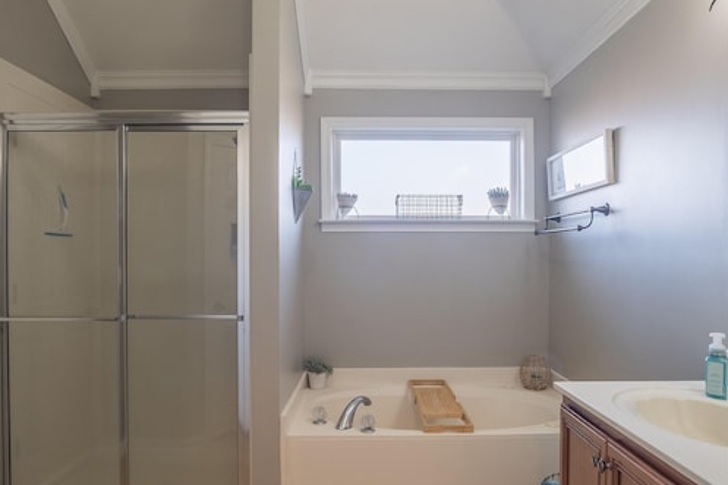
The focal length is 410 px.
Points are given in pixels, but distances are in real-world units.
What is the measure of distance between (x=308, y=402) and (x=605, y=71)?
2322 mm

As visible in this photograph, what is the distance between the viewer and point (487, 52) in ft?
8.20

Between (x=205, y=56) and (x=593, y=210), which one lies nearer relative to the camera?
(x=593, y=210)

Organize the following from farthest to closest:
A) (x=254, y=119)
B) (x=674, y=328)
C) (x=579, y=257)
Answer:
(x=579, y=257) → (x=254, y=119) → (x=674, y=328)

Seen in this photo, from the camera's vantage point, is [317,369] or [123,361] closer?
[123,361]

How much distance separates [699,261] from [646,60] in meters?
0.87

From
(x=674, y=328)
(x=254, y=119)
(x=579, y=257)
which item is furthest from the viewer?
(x=579, y=257)

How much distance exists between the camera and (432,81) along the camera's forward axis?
2647 mm

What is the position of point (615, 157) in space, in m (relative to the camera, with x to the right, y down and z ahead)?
(1.18, -0.40, 1.88)

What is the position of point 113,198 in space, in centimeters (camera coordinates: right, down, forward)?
(-123, -22, 210)

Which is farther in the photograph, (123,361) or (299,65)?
(299,65)

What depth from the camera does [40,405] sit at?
209 centimetres

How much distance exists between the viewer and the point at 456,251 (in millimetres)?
2654

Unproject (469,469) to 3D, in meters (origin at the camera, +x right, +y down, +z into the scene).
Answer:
(0.49, 1.04, 1.86)

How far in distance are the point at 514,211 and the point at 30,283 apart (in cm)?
274

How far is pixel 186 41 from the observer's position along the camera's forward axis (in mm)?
2541

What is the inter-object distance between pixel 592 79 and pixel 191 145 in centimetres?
207

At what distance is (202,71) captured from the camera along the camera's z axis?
8.83 feet

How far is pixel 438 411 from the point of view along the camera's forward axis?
2.09 metres

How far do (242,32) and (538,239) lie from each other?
2.23 m

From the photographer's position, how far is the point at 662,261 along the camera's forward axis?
1582 millimetres

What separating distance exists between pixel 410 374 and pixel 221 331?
4.03 feet

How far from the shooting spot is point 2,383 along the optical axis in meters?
1.98
